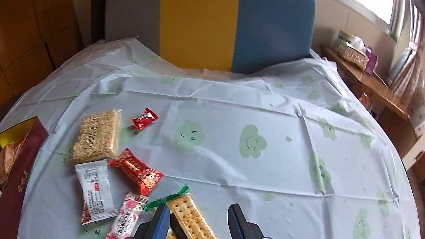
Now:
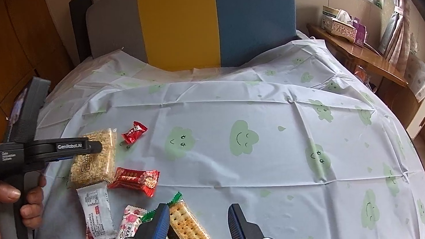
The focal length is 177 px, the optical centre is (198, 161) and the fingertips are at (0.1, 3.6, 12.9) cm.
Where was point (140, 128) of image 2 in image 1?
[151, 116]
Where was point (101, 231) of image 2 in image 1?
[99, 209]
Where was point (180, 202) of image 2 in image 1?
[187, 195]
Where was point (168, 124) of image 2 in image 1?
[179, 117]
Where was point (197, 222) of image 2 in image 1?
[202, 217]
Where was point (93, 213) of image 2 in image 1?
[92, 189]
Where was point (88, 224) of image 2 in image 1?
[87, 201]
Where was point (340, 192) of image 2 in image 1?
[337, 207]
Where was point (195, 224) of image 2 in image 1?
[201, 219]
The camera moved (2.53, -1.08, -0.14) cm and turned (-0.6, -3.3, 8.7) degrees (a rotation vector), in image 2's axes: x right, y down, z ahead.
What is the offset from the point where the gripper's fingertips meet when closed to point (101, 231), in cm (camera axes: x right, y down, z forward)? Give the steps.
Same point in image 1: (99, 209)
Lens distortion: too large to triangulate
Depth by eye ~ 18.8 cm
Right of the camera ~ -12.4 cm
Down from the camera ~ 9.0 cm
From the fingertips = (right, down, depth) - fingertips = (-12.4, 9.0, 18.8) - (0.1, 3.6, 12.9) = (-12.5, 5.4, 5.9) cm
Between the fingers? no
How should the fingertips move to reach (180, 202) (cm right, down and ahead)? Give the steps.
Same point in image 1: (187, 195)
Lens distortion: small
Without the rotation = (187, 195) rotated by (0.6, 3.3, -8.7) degrees = (202, 194)
Disparity in x = 202 - 180 = 22 px
Pixels from centre = 202 - 198 = 4 px
Depth = (focal length * move right - pixels from centre * move ahead) / disparity = (177 * 2.53 - 4 * (-0.14)) / 22 = (447.81 - (-0.56)) / 22 = 448.37 / 22 = 20.4 cm
Right of the camera ~ -2.1 cm
Down from the camera ~ 4.9 cm
From the fingertips = (right, down, depth) - fingertips = (-2.1, 4.9, 20.4) - (0.1, 3.6, 12.9) = (-2.2, 1.3, 7.5) cm
Between the fingers? no
